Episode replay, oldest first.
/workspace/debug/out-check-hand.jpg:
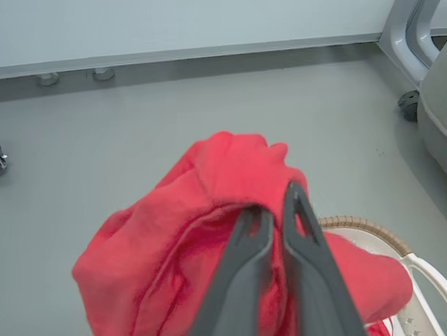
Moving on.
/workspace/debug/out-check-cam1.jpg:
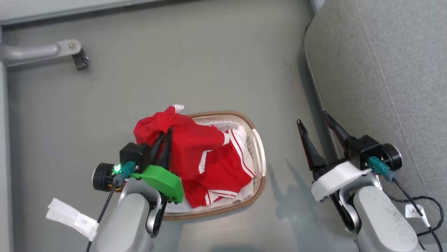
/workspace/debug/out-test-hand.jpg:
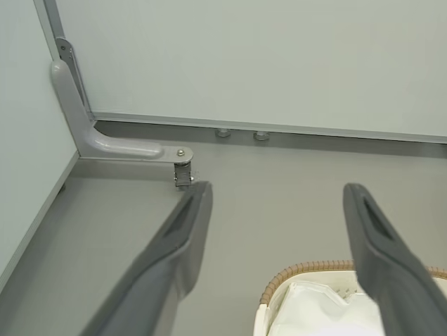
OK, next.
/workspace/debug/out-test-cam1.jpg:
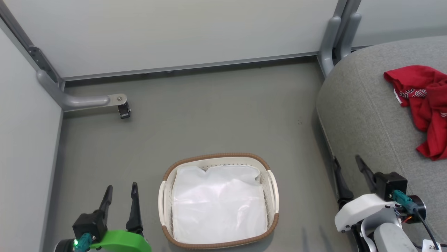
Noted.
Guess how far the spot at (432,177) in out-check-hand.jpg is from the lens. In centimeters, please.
56 cm
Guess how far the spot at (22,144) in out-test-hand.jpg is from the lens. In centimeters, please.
52 cm
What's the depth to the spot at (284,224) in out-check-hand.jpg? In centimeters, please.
8 cm
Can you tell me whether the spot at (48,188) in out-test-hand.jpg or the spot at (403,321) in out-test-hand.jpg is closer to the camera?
the spot at (403,321) in out-test-hand.jpg
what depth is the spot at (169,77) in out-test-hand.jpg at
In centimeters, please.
71 cm
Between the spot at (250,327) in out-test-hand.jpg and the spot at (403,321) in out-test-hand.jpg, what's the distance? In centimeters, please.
49 cm
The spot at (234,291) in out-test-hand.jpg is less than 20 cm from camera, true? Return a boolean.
false
